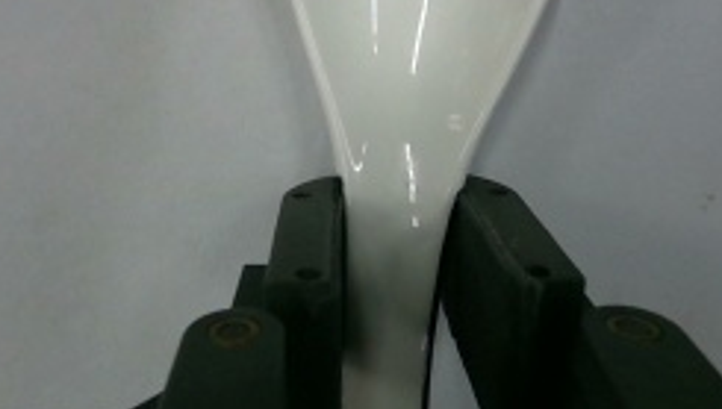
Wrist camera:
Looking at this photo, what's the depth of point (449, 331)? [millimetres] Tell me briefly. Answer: 94mm.
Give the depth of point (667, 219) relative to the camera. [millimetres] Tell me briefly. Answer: 111mm or so.
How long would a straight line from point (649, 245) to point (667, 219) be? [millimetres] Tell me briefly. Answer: Looks like 5mm.
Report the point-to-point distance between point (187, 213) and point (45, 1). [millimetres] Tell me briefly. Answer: Roughly 42mm.
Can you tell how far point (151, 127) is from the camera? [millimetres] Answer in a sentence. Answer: It's about 107mm away.
